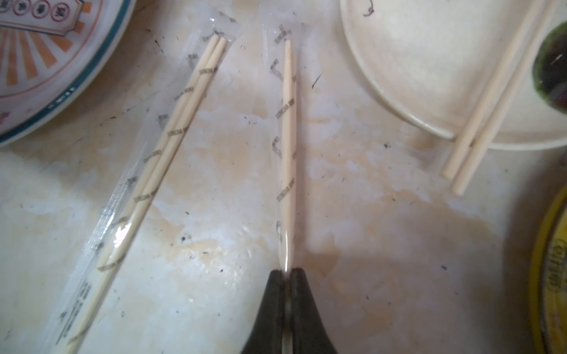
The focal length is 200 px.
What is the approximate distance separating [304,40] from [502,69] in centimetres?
10.4

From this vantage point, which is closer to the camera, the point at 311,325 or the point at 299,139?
the point at 311,325

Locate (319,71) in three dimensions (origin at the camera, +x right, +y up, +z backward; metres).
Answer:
(0.021, 0.057, -0.119)

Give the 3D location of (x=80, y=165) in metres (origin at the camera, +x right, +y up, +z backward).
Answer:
(-0.123, 0.005, -0.119)

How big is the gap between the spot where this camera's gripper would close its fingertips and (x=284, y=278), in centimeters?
0.7

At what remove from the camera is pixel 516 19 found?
0.346 feet

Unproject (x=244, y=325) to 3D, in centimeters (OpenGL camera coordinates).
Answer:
(-2.2, -7.4, -10.4)

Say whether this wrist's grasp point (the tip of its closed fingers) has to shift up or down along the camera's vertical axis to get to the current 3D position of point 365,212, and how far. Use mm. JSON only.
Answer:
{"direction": "up", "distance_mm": 31}

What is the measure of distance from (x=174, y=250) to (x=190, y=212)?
0.069ft

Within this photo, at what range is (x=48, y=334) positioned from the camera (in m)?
0.108

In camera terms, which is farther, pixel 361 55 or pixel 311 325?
pixel 361 55

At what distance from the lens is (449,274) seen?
10.4 centimetres

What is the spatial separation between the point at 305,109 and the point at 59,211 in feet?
0.509

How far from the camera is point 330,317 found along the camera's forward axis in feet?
0.338

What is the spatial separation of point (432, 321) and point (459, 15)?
6.14 inches

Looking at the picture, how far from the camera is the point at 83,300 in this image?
0.110 m

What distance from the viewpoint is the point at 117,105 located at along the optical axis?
122mm

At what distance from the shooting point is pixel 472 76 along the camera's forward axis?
105 mm

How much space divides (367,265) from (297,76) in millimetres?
107

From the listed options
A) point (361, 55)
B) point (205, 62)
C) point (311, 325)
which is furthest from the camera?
point (205, 62)

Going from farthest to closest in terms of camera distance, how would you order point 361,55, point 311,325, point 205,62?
point 205,62, point 361,55, point 311,325

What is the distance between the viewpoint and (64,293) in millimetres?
111

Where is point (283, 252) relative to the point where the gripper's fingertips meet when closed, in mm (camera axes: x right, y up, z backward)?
(-1, 12, -11)

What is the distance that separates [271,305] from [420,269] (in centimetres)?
8.2

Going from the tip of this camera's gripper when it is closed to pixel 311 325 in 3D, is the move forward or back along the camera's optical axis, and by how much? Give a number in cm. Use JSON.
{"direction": "back", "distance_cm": 2.9}

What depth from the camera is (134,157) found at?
118mm
